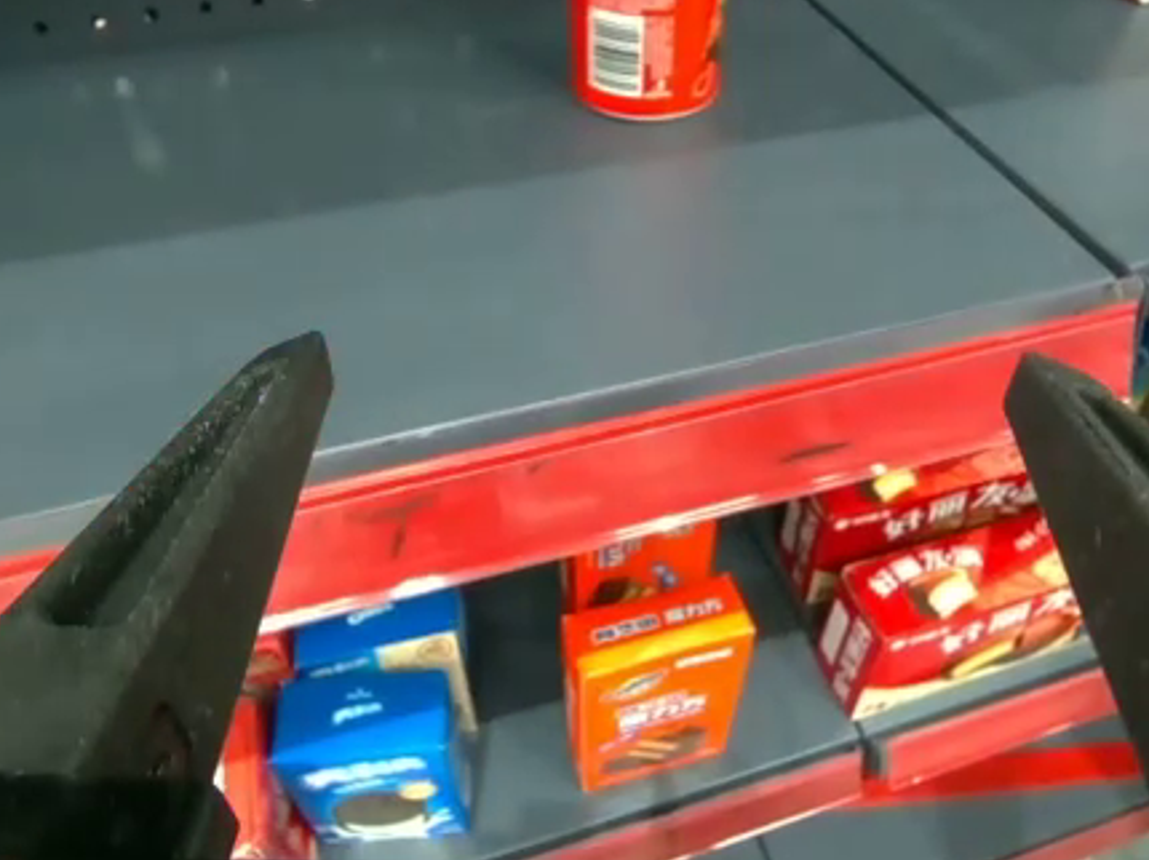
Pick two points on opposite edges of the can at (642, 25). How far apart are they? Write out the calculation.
Physical span ≈ 6.1 cm
Edge pixels: (573, 25), (722, 25)
Span in pixels = 722 - 573 = 149 px
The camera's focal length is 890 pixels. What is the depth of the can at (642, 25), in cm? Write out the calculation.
Depth = focal length · physical span / span in pixels = 890 · 6.1 / 149 = 36.4 cm
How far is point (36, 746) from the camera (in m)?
0.07
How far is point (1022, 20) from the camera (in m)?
0.45
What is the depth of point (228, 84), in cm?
40.5
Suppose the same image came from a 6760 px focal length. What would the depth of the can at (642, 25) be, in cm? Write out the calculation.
Depth = focal length · physical span / span in pixels = 6760 · 6.1 / 149 = 276.8 cm
